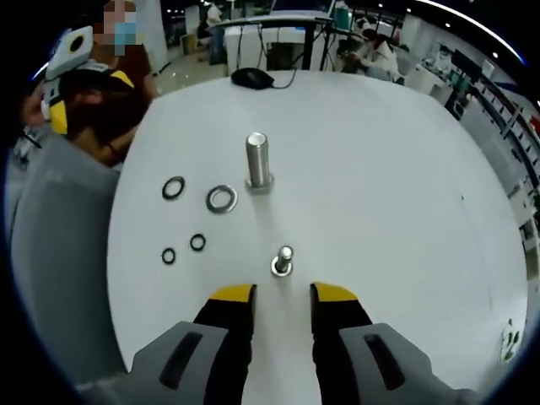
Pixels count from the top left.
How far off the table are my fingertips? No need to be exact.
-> 27 millimeters
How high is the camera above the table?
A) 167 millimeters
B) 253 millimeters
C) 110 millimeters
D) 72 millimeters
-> A) 167 millimeters
